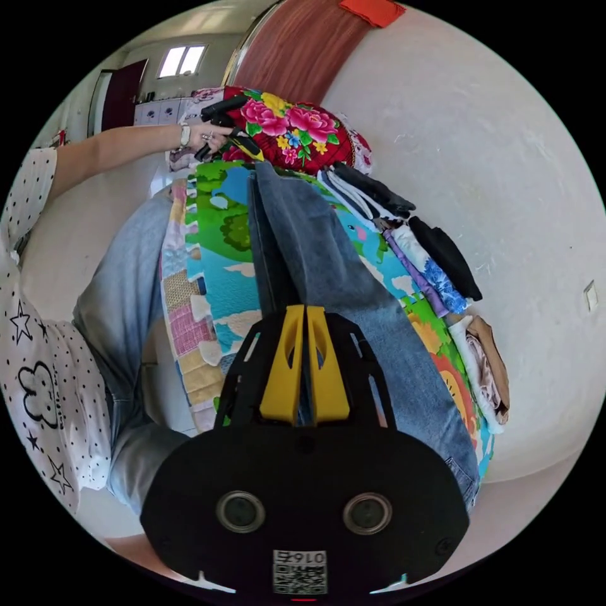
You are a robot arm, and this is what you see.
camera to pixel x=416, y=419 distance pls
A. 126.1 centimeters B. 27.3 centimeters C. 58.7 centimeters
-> B.
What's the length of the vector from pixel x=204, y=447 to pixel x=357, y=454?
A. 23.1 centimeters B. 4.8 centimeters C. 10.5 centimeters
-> B.
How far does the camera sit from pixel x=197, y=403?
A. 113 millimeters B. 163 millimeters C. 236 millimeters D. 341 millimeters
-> C.
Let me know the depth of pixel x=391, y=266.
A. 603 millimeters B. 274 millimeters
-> A.
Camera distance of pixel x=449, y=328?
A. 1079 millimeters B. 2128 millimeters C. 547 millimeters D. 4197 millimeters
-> C.
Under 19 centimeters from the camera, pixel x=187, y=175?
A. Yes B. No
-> B.
